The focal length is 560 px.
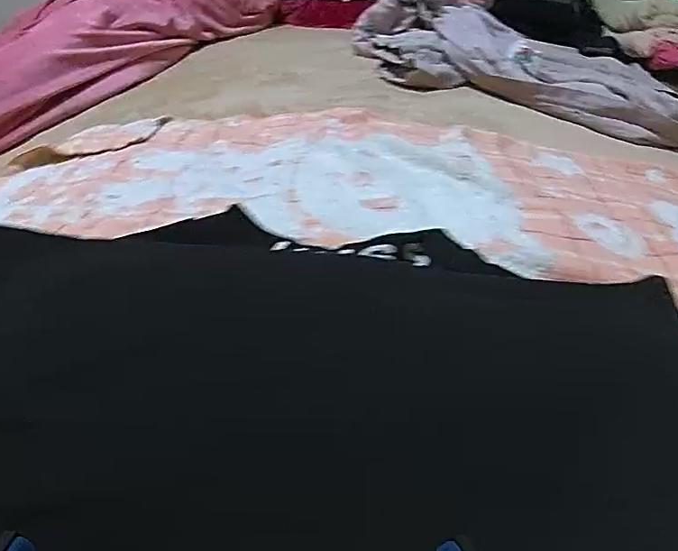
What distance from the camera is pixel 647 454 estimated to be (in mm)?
204

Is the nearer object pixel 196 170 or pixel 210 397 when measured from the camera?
pixel 210 397

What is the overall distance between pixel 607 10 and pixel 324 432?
189.4cm

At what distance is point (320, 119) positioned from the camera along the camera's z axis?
0.607 m

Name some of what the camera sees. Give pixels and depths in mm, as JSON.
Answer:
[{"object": "black garment", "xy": [295, 434], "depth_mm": 199}]

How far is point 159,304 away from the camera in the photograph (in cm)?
26.2

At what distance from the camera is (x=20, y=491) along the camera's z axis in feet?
0.571

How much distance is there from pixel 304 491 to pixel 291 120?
1.666 feet

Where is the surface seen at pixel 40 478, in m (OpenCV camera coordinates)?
(-0.114, 0.075, 0.178)

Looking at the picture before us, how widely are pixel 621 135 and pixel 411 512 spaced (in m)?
0.705

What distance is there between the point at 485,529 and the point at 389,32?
1039mm

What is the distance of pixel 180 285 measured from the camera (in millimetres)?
279

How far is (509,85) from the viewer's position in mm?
781

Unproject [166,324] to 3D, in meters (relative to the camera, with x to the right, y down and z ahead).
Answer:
(-0.080, 0.022, 0.249)

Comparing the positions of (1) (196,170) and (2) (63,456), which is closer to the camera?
(2) (63,456)

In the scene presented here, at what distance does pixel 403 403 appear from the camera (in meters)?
0.221

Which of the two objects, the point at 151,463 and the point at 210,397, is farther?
the point at 210,397

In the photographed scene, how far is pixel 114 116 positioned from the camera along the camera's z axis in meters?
0.725
